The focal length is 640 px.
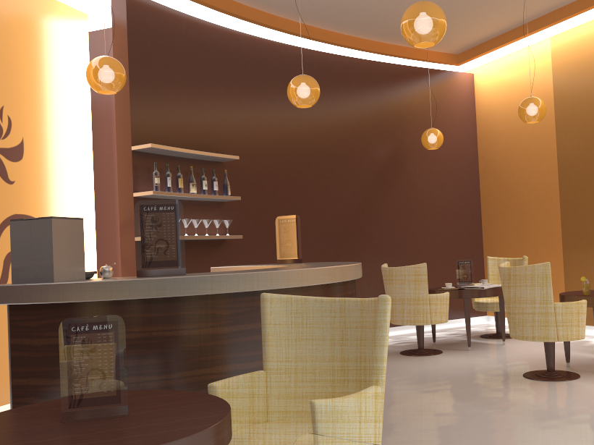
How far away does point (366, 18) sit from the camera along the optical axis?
7829 millimetres

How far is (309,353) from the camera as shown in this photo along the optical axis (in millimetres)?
2864

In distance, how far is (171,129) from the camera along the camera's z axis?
668 centimetres

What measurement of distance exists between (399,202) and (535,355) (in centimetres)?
309

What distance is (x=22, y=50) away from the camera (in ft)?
19.9

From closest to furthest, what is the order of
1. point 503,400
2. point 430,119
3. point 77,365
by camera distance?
point 77,365 < point 503,400 < point 430,119

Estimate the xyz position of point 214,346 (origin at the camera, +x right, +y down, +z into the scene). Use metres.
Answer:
(-0.43, 0.65, 3.37)

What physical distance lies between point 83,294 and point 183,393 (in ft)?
3.40

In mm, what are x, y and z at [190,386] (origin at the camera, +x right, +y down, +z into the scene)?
(-545, 841, 3313)

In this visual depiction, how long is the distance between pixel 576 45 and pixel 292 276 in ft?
20.4

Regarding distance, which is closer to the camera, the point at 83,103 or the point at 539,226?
the point at 83,103

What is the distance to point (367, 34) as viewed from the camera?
8.40 meters

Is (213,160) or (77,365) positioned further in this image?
(213,160)

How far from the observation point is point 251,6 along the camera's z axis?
288 inches

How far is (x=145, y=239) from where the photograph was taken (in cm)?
350

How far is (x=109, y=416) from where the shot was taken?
7.06 feet

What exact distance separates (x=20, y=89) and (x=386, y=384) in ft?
14.0

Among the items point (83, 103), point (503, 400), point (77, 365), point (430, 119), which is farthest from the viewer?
point (430, 119)

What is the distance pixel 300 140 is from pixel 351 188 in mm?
998

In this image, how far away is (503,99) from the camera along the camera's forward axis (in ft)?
30.1

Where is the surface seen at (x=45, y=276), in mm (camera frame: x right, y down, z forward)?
(-1294, 281, 3370)

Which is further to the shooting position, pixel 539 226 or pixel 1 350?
pixel 539 226

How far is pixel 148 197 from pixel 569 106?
212 inches
